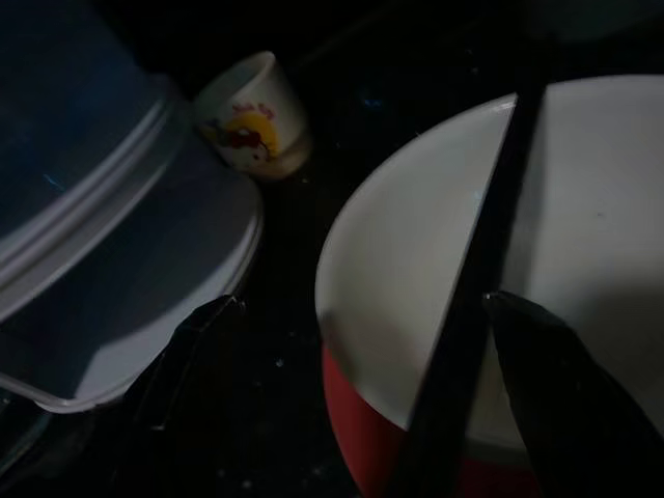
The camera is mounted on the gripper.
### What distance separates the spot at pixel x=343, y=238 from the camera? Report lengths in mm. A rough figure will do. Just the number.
181

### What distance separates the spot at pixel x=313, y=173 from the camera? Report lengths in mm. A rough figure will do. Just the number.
339

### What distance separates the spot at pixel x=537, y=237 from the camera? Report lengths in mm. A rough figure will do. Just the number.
176

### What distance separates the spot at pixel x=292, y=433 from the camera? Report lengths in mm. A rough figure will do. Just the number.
190

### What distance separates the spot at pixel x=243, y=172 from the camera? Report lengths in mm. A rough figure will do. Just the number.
355

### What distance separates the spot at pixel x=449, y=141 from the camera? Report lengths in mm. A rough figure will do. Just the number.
203

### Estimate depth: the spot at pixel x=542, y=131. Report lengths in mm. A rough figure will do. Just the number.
181

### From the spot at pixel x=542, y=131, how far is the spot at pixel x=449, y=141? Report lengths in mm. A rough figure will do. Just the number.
41

